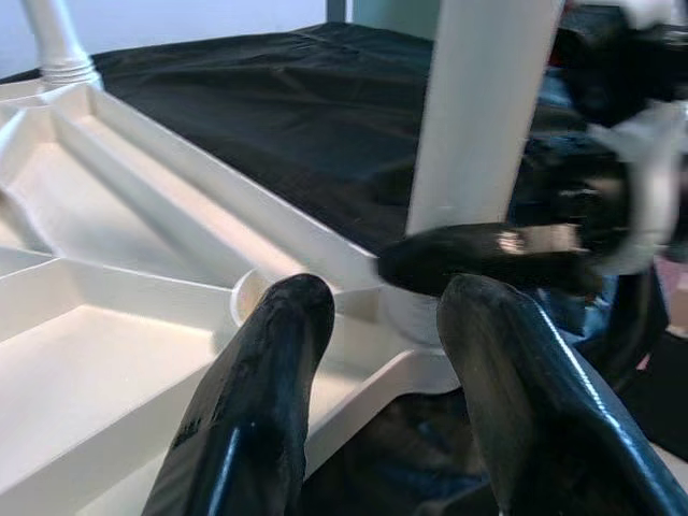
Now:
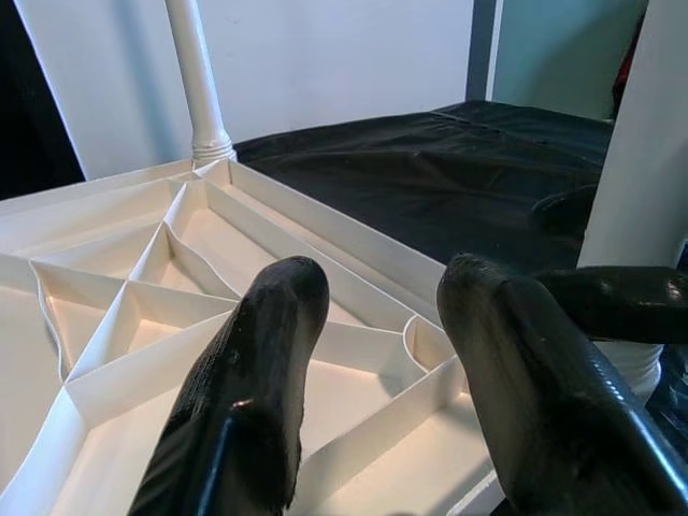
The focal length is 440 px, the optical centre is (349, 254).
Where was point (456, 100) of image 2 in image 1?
[316, 21]
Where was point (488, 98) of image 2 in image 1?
[348, 19]
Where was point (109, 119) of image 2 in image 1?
out of view
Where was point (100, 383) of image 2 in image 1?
out of view
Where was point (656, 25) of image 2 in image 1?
out of view
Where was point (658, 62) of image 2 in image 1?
out of view
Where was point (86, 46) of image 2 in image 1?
out of view
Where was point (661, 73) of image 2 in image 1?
out of view
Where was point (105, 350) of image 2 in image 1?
out of view
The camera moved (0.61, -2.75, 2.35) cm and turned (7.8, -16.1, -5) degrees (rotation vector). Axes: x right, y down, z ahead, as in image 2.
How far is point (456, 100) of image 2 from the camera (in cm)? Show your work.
Same point in image 1: (316, 21)
Lens distortion: small
Corrected for the turn = (316, 21) rotated by (-7.8, 16.1, 5) degrees = (457, 92)
Disparity in y = 92 - 100 = -8 px, too small to triangulate
Depth ≈ 91.7 cm
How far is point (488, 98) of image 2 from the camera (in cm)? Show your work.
Same point in image 1: (348, 19)
Lens distortion: small
Corrected for the turn = (348, 19) rotated by (-7.8, 16.1, 5) degrees = (489, 89)
Disparity in y = 89 - 98 = -9 px, too small to triangulate
Depth ≈ 91.2 cm
